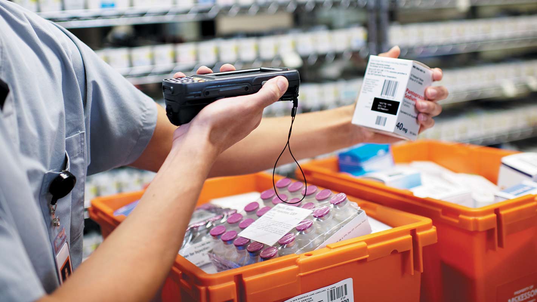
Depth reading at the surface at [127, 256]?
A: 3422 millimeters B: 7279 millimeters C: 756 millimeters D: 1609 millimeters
C: 756 millimeters
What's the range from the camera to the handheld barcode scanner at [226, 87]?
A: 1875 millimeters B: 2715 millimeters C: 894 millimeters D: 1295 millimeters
C: 894 millimeters
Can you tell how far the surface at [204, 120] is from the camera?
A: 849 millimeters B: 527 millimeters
A: 849 millimeters
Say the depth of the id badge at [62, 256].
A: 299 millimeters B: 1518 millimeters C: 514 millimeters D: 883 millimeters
D: 883 millimeters
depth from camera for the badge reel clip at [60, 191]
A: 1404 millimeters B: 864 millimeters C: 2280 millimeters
B: 864 millimeters
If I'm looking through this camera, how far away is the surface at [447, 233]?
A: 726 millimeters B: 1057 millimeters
B: 1057 millimeters
